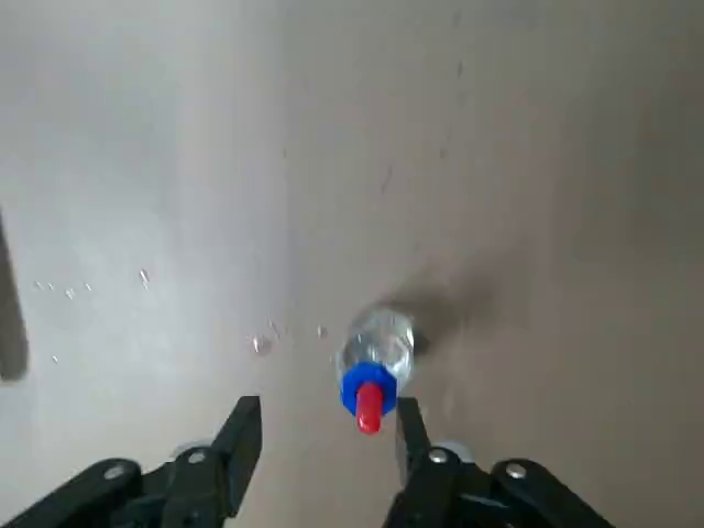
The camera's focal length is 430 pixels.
Operator: How far is the red bulb beyond where the jaws currently end, along the gripper axis (metres)? Number only.
Robot: 0.088
Operator: How far is the red bulb laterally from where the fingertips are (metres)? Number only. Count right as positive.
Robot: +0.018
